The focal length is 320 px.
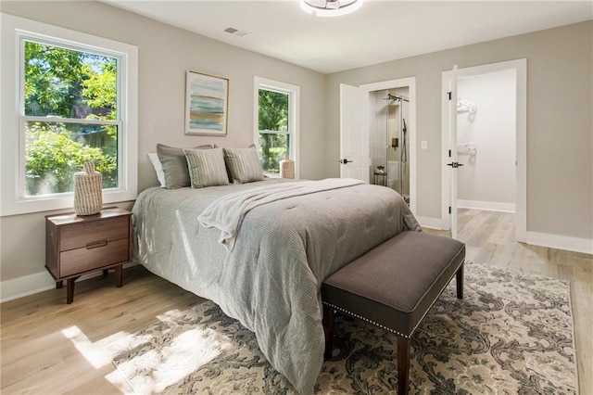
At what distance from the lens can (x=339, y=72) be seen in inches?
213

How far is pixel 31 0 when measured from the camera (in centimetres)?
247

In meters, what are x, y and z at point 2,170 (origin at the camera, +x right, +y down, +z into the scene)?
(-2.17, -0.20, 2.39)

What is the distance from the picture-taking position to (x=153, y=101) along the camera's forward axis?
326 cm

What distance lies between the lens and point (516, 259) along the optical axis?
331 cm

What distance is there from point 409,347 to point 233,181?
2387mm

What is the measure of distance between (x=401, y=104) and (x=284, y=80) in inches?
89.3

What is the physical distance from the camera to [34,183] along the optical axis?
259 cm

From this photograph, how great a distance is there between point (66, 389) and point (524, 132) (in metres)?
4.69

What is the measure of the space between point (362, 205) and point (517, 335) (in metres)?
1.20

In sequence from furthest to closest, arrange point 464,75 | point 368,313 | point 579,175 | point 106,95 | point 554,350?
1. point 464,75
2. point 579,175
3. point 106,95
4. point 554,350
5. point 368,313

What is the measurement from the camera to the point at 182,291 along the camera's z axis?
2.62 meters

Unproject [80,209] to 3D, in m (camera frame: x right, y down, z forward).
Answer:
(-1.69, 0.09, 2.52)

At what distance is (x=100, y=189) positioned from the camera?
2.62m

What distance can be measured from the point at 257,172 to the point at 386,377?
7.91ft

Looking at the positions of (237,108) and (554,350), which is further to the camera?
(237,108)

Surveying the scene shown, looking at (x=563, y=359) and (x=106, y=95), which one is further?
(x=106, y=95)

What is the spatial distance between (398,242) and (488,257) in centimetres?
182

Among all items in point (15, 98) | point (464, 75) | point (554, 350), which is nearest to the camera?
point (554, 350)

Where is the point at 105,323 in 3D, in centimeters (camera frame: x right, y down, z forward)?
(-126, 82, 212)

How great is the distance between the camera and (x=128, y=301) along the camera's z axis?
243 cm

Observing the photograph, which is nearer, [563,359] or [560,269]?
[563,359]

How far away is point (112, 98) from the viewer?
3.00m
